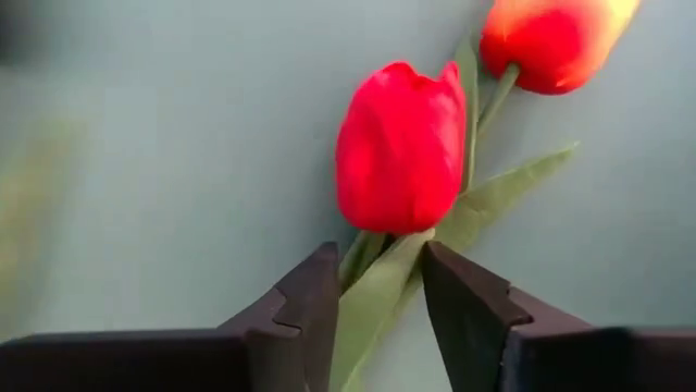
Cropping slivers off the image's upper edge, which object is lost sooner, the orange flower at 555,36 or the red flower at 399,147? the orange flower
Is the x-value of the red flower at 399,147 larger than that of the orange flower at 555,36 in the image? no
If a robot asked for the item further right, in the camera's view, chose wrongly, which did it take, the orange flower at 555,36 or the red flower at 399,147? the red flower
